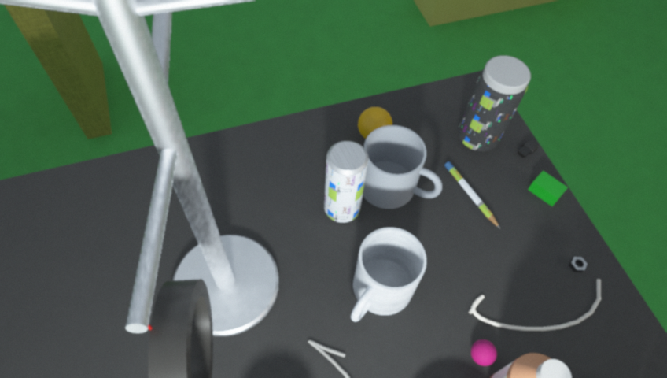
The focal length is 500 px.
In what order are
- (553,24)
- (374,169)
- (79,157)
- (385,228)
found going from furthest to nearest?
(553,24) → (79,157) → (374,169) → (385,228)

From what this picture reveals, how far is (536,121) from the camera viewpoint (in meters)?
1.939

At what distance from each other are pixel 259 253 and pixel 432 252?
245 mm

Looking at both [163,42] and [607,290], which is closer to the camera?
[163,42]

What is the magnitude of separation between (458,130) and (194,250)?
454 mm

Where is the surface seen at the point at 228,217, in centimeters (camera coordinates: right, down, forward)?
(-15.3, 4.2, 72.7)

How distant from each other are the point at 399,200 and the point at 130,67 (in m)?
0.479

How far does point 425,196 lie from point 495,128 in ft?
0.501

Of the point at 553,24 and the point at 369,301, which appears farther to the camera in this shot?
the point at 553,24

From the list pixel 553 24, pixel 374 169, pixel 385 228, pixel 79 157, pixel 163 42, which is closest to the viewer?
pixel 163 42

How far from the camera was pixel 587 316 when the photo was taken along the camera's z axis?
26.26 inches

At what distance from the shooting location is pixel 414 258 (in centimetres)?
64.3

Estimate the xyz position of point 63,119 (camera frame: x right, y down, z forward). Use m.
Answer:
(-1.005, -0.259, 1.852)

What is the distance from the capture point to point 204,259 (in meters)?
0.676

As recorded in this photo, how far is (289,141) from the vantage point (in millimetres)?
804

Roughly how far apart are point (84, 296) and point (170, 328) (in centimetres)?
40.0

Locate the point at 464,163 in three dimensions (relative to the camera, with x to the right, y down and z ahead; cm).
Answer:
(20.9, -4.1, 79.5)

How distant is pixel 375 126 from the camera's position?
768mm

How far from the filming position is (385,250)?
0.672m

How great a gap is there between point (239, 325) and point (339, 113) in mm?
387

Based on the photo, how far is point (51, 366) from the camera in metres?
0.610

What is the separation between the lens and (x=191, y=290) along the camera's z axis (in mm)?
352

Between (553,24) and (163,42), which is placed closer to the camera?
(163,42)
